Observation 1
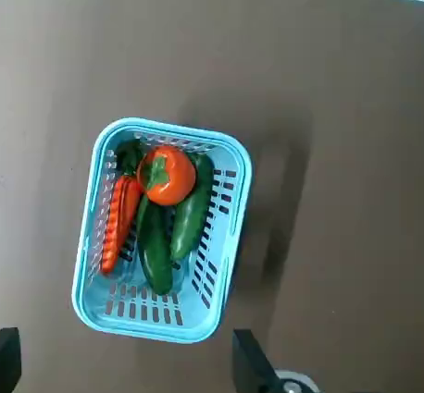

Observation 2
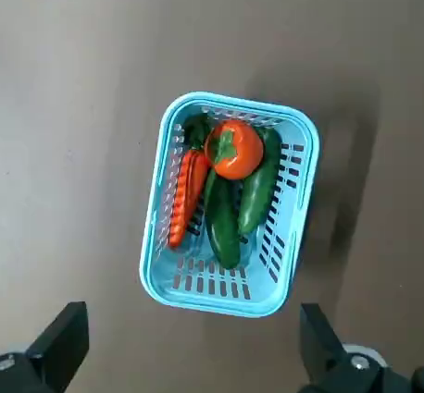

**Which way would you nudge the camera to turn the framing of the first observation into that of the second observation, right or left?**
left

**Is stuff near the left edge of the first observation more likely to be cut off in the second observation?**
no

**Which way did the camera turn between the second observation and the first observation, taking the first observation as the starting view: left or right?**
left

